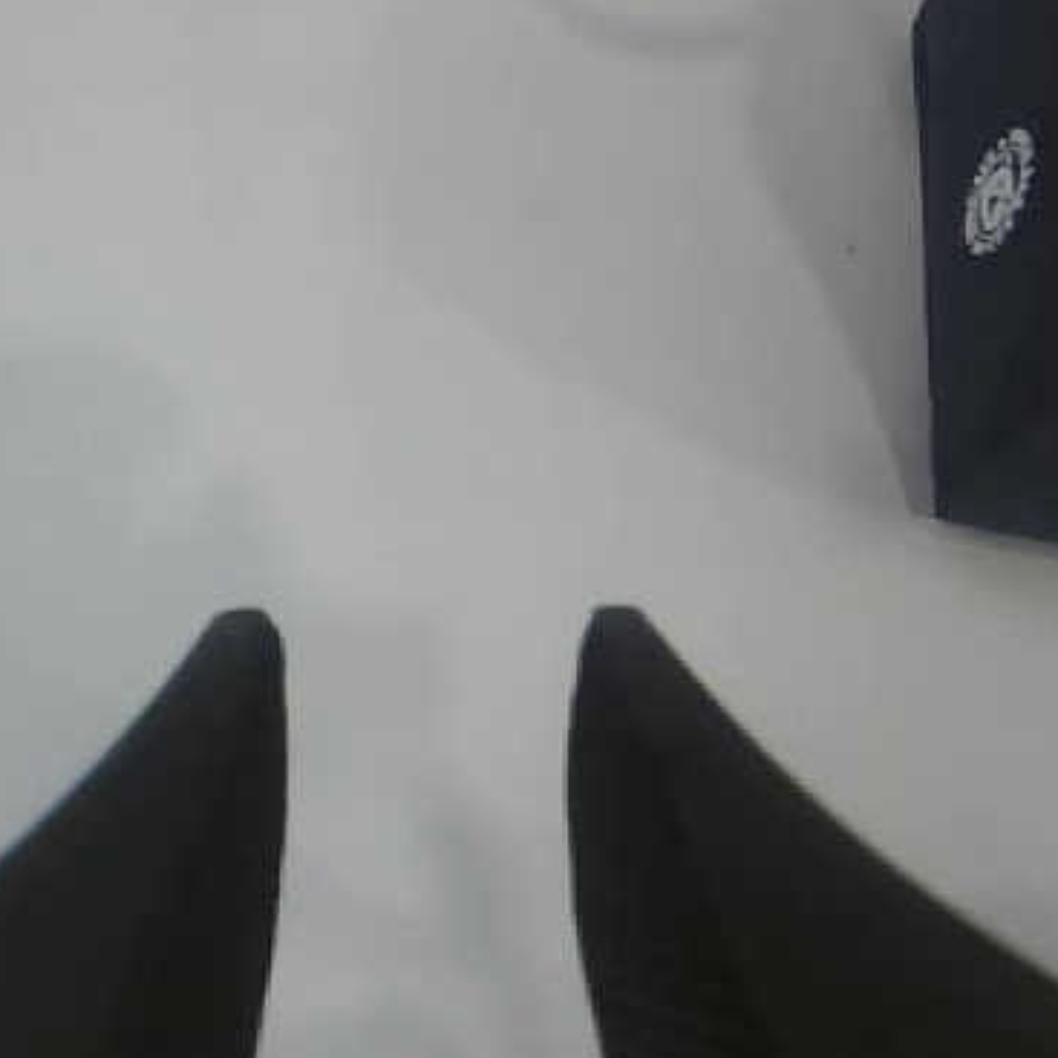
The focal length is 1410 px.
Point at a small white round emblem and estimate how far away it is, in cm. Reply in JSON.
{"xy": [1004, 183], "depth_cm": 36.8}
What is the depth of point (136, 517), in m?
0.412
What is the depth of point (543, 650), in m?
0.380
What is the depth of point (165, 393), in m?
0.438
